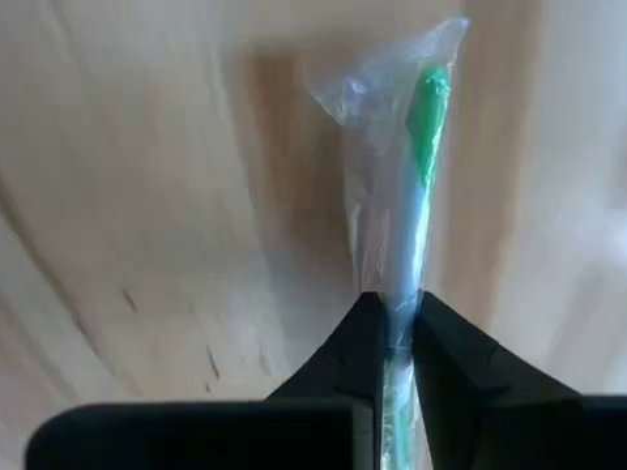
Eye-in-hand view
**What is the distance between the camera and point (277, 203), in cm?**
9.7

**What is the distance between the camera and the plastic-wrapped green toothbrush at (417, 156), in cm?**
8.9

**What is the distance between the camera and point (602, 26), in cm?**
8.1

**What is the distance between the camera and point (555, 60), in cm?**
8.4

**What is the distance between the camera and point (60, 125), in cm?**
8.2

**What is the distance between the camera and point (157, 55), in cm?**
7.7

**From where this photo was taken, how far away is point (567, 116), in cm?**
9.2

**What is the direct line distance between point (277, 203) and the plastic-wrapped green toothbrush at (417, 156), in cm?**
3.3

